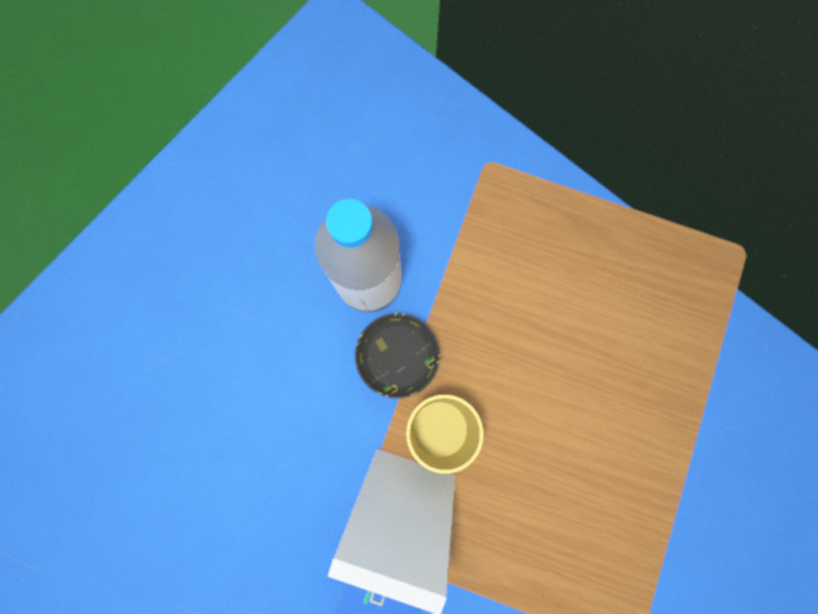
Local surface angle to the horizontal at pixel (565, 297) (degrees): 0
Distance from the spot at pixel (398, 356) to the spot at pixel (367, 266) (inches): 6
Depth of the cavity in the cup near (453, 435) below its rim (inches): 3
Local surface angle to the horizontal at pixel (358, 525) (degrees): 68
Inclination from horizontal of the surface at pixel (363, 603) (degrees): 0
